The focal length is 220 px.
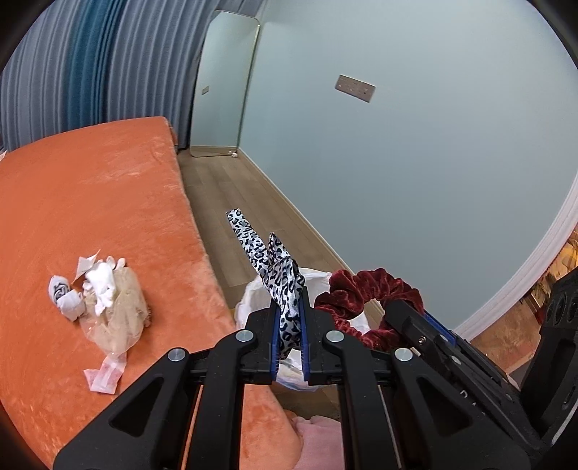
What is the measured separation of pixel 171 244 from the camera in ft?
1.50

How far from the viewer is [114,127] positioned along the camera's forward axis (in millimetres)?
888

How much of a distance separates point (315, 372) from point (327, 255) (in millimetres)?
1261

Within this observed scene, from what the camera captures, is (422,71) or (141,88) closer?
(422,71)

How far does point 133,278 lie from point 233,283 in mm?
729

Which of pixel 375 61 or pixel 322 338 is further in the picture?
pixel 375 61

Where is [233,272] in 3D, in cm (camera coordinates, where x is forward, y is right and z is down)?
(105.7, -27.5, 18.4)

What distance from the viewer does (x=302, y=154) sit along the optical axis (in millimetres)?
1354

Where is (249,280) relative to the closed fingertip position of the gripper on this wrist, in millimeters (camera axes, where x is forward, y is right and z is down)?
(919, -195, 187)

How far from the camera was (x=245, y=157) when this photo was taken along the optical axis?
6.427ft

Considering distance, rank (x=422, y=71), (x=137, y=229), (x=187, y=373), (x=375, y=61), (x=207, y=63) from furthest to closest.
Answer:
1. (x=207, y=63)
2. (x=375, y=61)
3. (x=422, y=71)
4. (x=137, y=229)
5. (x=187, y=373)

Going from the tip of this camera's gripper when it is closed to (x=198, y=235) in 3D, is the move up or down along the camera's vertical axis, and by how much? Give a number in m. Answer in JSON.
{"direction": "up", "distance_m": 0.032}

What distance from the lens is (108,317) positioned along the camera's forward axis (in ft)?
0.84

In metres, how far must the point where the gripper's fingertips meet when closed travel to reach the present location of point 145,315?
0.29

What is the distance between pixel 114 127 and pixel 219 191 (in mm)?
901

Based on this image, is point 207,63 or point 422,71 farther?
point 207,63

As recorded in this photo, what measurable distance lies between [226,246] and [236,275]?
0.666 feet

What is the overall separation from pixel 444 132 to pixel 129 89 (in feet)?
6.92

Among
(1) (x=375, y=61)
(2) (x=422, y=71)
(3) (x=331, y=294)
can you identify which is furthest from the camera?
(1) (x=375, y=61)

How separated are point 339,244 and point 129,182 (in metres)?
1.07

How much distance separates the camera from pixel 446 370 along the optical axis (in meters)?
0.07

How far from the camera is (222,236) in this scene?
1.21 m

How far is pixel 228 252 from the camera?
114.1cm

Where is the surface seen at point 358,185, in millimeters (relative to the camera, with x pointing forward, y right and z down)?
(1062, 344, -245)

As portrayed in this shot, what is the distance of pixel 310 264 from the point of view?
124.7cm

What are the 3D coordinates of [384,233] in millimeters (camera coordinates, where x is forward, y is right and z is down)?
(987, 447, -6)

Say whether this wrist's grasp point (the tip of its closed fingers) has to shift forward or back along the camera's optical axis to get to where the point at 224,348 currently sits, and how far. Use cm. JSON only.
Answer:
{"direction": "back", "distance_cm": 5.9}
